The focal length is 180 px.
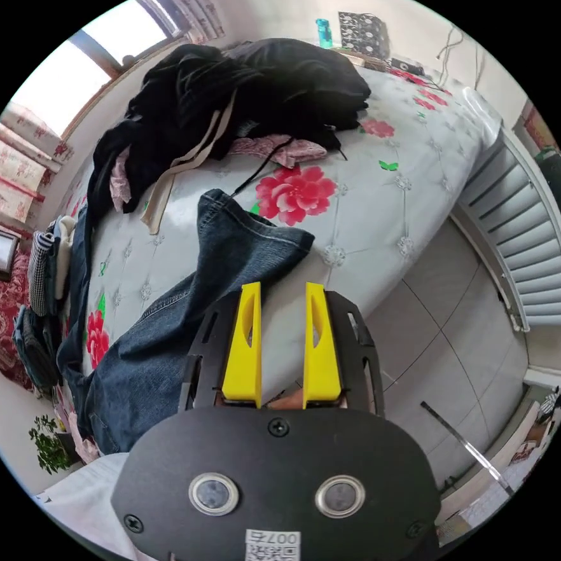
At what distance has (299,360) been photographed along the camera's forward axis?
0.22m

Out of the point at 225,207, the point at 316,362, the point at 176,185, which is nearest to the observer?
the point at 316,362

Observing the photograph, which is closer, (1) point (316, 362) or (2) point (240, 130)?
(1) point (316, 362)

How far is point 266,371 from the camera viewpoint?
0.23 m

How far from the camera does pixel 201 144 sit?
0.28m

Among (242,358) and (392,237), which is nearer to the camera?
(242,358)

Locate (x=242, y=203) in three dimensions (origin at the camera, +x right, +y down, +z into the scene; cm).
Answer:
(-6.6, -13.5, 29.4)

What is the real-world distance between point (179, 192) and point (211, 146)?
128 millimetres

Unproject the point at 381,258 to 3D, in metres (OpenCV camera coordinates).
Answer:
(0.145, -0.032, 0.232)

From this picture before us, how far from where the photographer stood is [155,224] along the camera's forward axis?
1.072 ft

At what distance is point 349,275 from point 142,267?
1.303 ft

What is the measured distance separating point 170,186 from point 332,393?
1.591 ft

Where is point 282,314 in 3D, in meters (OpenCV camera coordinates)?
(0.002, 0.046, 0.238)

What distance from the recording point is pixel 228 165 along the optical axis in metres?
0.32

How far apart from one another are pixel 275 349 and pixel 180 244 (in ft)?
0.83

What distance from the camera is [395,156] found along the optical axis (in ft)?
0.84

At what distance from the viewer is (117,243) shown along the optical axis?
0.36 meters

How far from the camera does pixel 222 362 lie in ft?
0.22

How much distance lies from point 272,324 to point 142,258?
1.049 ft

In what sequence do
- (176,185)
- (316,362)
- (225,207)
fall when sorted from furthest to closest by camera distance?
1. (176,185)
2. (225,207)
3. (316,362)

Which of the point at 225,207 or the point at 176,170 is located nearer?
the point at 225,207

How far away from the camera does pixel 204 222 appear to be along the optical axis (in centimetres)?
22.8

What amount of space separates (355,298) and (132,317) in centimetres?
42.4
